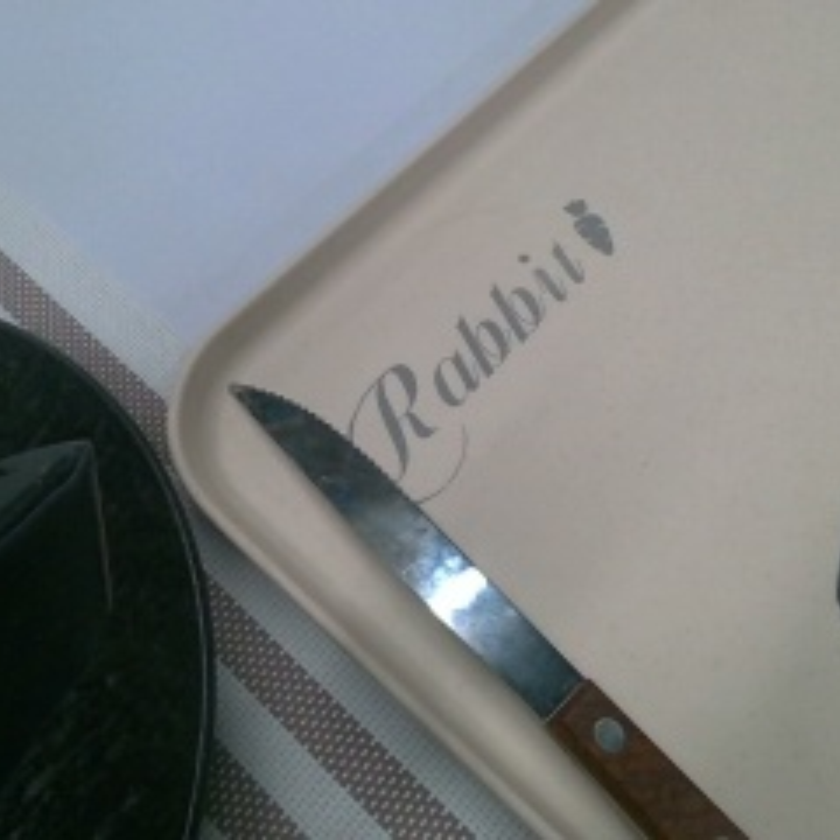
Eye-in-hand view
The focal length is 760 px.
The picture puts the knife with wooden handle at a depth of 14.9 centimetres.
